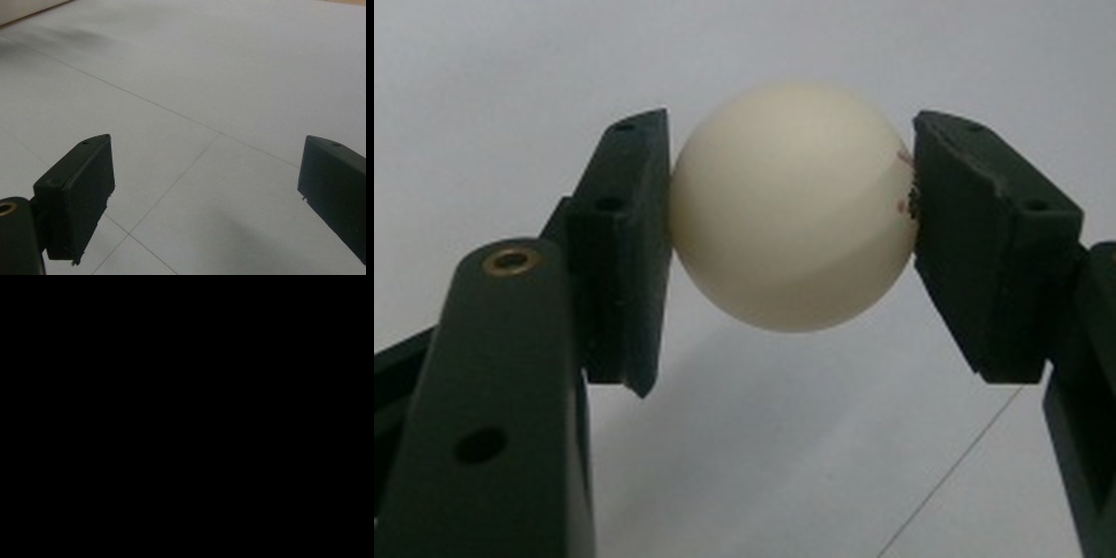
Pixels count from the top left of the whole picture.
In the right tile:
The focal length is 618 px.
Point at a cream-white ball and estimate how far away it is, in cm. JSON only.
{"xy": [793, 206], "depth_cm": 10.1}
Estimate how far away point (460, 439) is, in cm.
5.3
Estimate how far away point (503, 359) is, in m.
0.06
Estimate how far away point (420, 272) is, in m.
0.16
